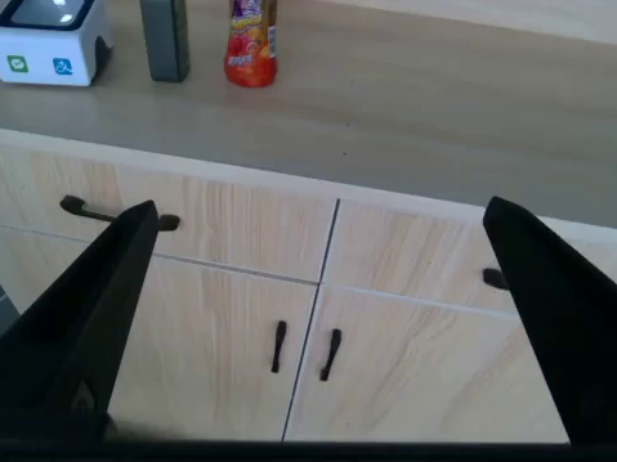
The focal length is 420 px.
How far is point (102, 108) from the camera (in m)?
0.441
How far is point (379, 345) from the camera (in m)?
0.568
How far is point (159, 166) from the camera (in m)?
0.397
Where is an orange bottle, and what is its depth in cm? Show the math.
Location: (250, 44)
Edges: (228, 42), (275, 43)
Size in the image = sqrt((275 - 228)**2 + (43 - 42)**2) = 47 px
Actual size ~ 5.1 cm
Distance from the camera = focal length * actual size / size in the image = 420 * 5.1 / 47 = 45.6 cm
